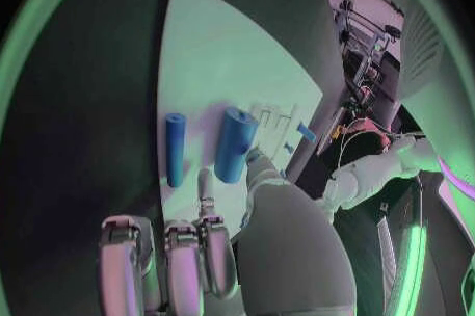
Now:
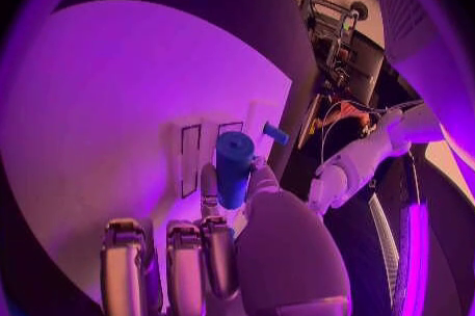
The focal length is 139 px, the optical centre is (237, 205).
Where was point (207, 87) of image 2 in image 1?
[274, 88]
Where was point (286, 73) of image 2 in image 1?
[319, 86]
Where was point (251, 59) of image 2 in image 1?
[299, 74]
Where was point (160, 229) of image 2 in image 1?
hidden
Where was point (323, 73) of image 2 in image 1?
[350, 90]
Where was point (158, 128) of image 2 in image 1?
[246, 103]
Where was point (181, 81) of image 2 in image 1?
[264, 80]
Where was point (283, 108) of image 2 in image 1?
[312, 114]
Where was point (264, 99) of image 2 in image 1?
[302, 104]
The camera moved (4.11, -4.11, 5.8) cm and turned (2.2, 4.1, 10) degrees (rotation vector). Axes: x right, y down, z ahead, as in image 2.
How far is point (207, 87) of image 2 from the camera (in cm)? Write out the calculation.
In image 1: (274, 88)
Lens distortion: too large to triangulate
Estimated depth ≈ 10.1 cm
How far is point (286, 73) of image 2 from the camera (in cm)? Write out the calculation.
In image 1: (319, 86)
Lens distortion: too large to triangulate
Estimated depth ≈ 20.6 cm
